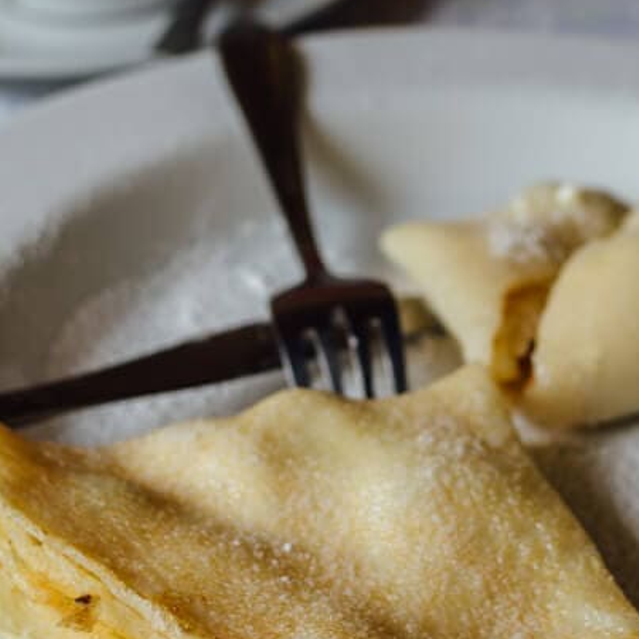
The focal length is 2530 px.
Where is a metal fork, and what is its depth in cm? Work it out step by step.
Pixel: (324, 297)
Edges: (244, 19), (365, 395)
Apparent size = sqrt((365 - 244)^2 + (395 - 19)^2) = 395 px
Physical size: about 8.3 cm
Depth = focal length * physical size / apparent size = 2530 * 8.3 / 395 = 53.2 cm
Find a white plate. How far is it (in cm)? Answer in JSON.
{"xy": [26, 45], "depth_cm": 66.6}
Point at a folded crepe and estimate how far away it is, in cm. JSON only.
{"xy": [349, 609], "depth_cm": 44.4}
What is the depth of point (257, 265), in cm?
57.9
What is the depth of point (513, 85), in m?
0.610
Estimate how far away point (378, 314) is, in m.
0.528
